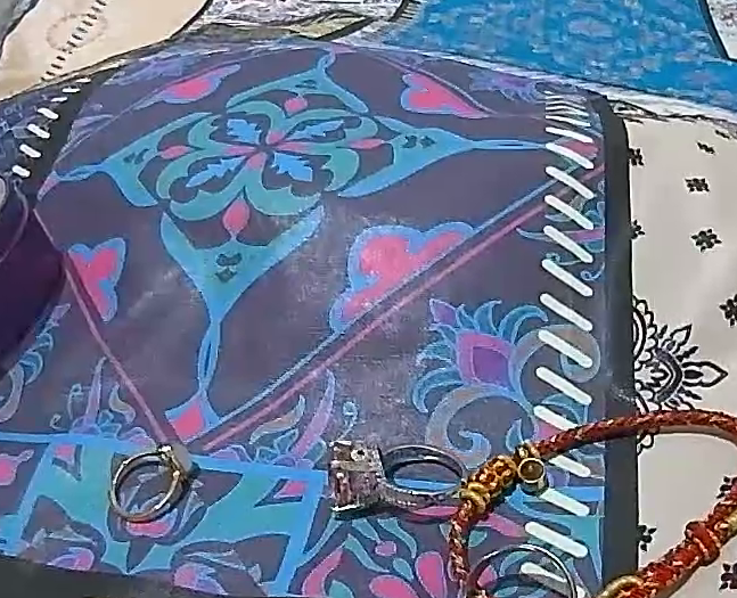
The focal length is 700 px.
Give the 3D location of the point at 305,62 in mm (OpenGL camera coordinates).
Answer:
(-25, 94, -265)

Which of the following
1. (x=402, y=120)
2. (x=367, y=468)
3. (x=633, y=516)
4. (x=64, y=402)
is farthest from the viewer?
(x=402, y=120)

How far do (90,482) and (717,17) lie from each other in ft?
1.73

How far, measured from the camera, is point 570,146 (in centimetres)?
19.6

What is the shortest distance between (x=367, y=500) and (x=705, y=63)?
0.40 m

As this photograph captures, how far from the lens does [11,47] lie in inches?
20.35

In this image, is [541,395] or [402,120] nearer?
[541,395]

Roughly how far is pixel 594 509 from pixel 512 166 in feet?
0.33

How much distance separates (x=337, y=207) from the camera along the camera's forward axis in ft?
0.63

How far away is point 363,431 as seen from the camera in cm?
16.0

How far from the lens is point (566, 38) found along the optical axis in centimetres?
43.4

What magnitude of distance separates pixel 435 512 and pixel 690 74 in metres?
0.36

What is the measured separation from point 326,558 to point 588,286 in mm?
94

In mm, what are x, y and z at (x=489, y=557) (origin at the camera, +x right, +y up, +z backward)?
(24, -51, -133)

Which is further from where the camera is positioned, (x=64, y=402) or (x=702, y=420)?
(x=64, y=402)

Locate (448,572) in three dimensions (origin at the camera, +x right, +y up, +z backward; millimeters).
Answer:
(16, -54, -131)

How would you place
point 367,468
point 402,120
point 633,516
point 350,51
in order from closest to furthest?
point 633,516, point 367,468, point 402,120, point 350,51

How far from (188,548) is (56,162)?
16.9 centimetres

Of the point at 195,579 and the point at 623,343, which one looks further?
the point at 623,343

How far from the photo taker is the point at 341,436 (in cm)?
16.0

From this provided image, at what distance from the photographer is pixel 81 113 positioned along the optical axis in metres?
0.26

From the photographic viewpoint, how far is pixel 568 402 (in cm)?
15.8

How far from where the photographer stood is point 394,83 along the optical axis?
0.814 ft
